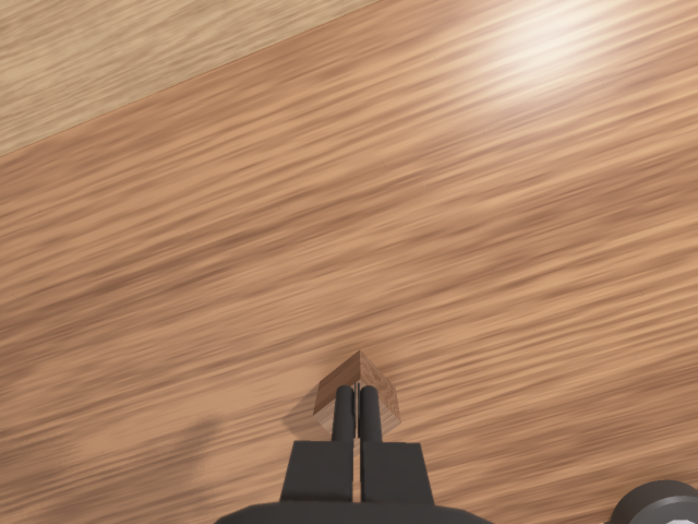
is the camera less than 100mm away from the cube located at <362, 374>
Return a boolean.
False
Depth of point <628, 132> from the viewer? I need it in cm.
Looks like 26.0cm.
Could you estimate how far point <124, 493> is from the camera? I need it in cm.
It's roughly 34.3cm from the lens.
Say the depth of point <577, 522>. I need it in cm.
Its depth is about 33.5cm.
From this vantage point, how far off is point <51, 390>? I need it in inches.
Maybe 12.6in.
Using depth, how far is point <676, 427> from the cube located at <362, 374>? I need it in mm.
Close to 295mm.
